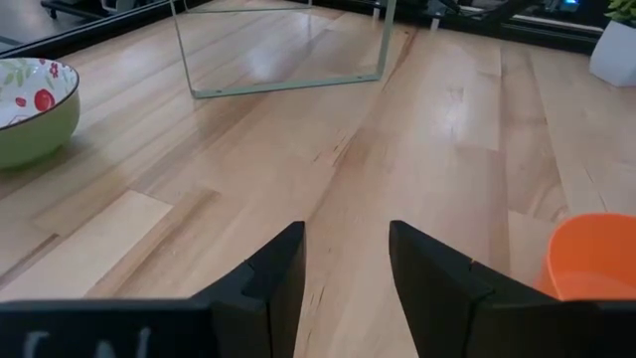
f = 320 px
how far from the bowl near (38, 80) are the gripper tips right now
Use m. 0.316
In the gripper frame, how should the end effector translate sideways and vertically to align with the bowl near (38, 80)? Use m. left 0.251; up 0.044
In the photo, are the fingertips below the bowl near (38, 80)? yes
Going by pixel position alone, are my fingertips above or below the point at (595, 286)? above
